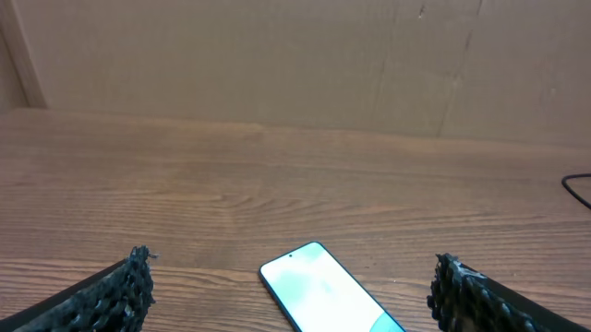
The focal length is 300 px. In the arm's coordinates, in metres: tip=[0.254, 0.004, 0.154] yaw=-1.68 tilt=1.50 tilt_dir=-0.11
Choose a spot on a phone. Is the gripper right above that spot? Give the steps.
Phone: at (325, 302)
Where the gripper would land: below the picture
Error right in the picture: about 0.041 m
Error up in the picture: about 0.104 m
Picture right, in the arm's axes = (cos(yaw), sin(yaw)) = (cos(-1.68), sin(-1.68)) = (-0.109, -0.994)
Picture up, in the arm's axes = (-sin(yaw), cos(yaw)) = (0.994, -0.109)
Move = error right * picture right + error up * picture up = 0.041 * (-0.109, -0.994) + 0.104 * (0.994, -0.109) = (0.099, -0.052) m
New position = tip + move = (0.254, 0.004) + (0.099, -0.052) = (0.353, -0.048) m
Length of the move = sqrt(0.099^2 + (-0.052)^2) = 0.112 m
Lined up (within 0.02 m)? 0.112 >= 0.02, so no
